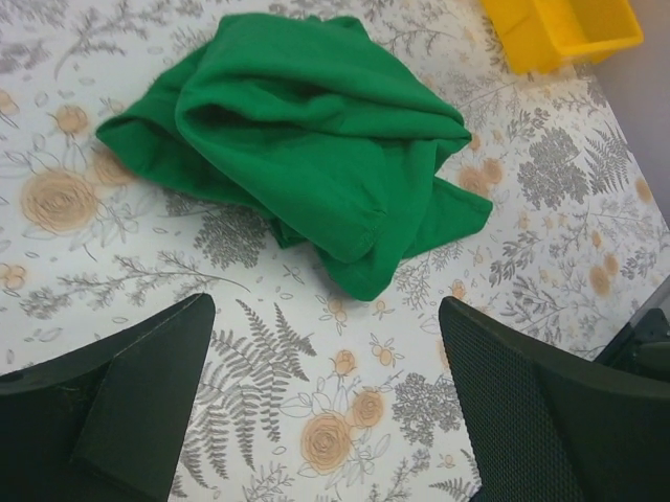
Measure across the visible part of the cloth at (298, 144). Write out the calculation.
True size ~ 23.8 cm
Opposite edges: (196, 51), (417, 253)
Apparent size = sqrt((417 - 196)**2 + (253 - 51)**2) = 299 px
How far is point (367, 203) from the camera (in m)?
0.28
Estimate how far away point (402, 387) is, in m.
0.33
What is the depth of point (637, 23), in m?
0.57
